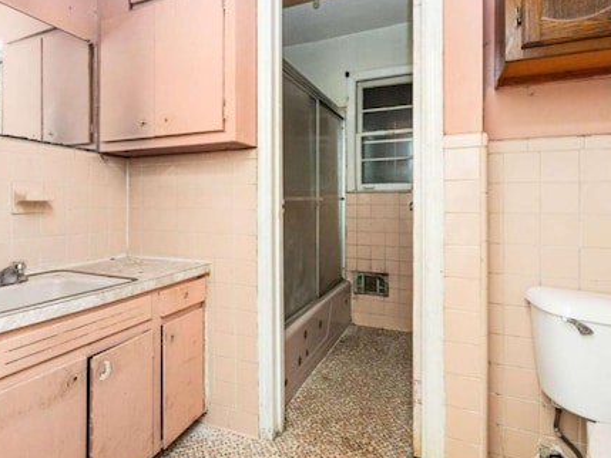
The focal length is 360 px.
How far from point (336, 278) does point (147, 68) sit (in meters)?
2.18

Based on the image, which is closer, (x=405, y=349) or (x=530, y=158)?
(x=530, y=158)

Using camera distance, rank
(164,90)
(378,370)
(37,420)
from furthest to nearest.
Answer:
(378,370)
(164,90)
(37,420)

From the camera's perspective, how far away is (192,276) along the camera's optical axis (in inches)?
65.2

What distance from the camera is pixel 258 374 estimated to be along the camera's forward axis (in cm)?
173

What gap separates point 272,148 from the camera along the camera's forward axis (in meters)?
1.66

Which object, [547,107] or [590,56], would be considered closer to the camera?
[590,56]

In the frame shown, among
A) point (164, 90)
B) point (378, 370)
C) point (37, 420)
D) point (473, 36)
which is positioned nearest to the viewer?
point (37, 420)

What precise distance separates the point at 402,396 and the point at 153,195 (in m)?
1.75

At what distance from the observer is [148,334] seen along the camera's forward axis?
1.41 m

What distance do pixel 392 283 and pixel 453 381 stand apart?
1788mm

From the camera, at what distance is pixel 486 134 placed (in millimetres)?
1369

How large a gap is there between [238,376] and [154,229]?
0.85m

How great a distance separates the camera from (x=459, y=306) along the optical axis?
1392mm

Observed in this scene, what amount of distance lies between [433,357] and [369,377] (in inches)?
39.3

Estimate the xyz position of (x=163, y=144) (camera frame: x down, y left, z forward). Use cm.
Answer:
(-39, 66, 161)

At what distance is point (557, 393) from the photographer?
51.6 inches

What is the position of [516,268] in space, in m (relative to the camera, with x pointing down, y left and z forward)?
(0.14, -0.78, 1.44)

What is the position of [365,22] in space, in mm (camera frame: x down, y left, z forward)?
(-1735, -488, 2975)

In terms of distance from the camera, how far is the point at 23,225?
57.5 inches

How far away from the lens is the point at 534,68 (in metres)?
1.24

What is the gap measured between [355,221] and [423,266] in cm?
185
